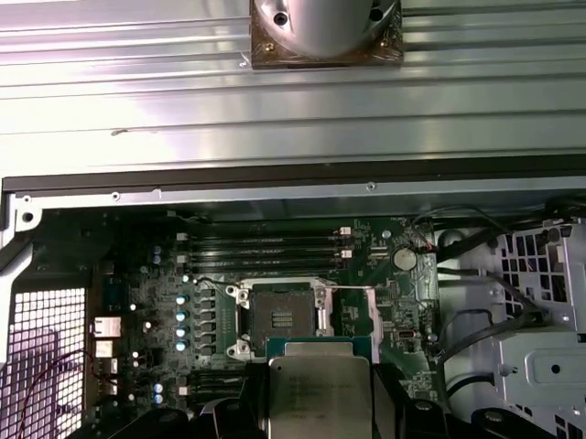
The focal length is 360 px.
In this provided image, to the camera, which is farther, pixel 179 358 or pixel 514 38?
pixel 514 38

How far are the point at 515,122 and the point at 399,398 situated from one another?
1.174 ft

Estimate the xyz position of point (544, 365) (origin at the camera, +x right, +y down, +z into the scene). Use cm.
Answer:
(16.9, 9.5, 24.1)

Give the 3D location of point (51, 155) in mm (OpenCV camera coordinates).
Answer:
(-257, -73, 381)

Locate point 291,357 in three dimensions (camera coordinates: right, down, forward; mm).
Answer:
(-1, 57, 155)

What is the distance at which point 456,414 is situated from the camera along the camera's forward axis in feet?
1.077

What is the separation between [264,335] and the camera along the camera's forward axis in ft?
1.066

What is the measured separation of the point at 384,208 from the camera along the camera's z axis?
12.26 inches

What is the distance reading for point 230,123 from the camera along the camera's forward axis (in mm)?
381

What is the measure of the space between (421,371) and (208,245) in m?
0.225

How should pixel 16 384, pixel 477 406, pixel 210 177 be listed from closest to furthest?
1. pixel 210 177
2. pixel 16 384
3. pixel 477 406

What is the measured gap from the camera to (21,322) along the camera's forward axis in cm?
23.4

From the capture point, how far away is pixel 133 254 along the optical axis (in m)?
0.342

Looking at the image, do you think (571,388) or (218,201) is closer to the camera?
(218,201)

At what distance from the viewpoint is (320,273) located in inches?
13.12

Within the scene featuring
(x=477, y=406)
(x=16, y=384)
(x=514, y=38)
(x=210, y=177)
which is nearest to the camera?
(x=210, y=177)

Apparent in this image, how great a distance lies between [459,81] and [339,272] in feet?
0.782

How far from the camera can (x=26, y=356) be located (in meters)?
0.236

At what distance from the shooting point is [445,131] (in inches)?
14.55

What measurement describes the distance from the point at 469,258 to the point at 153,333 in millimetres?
307

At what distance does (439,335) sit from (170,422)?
0.930ft

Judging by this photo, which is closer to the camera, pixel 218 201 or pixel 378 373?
pixel 378 373

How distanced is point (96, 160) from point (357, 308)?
0.308 metres
